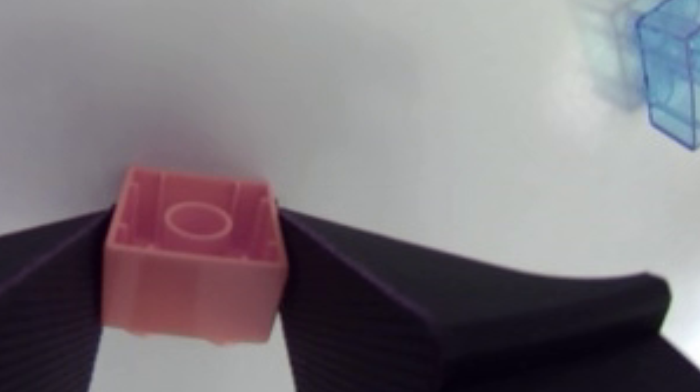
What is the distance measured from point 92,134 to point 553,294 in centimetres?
9.3

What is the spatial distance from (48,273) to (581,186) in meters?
0.133

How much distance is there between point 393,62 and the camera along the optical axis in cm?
11.1

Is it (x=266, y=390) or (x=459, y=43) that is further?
(x=266, y=390)

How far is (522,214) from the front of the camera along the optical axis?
0.463 ft

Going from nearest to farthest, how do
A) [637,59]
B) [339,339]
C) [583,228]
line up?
1. [339,339]
2. [637,59]
3. [583,228]

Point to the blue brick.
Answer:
(696, 62)

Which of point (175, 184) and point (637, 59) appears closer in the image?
point (175, 184)

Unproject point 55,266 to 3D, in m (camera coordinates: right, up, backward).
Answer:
(-0.038, -0.011, -0.062)

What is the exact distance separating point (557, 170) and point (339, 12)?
75mm

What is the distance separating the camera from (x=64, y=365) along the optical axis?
7.0 centimetres

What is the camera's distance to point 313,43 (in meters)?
0.105

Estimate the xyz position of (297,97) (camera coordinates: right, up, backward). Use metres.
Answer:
(-0.011, 0.021, -0.110)

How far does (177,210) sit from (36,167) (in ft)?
0.128

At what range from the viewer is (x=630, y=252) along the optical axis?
6.47 inches

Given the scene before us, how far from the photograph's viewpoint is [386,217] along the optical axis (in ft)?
0.426

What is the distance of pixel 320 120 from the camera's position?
0.373 feet

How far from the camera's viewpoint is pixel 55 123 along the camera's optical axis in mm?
100
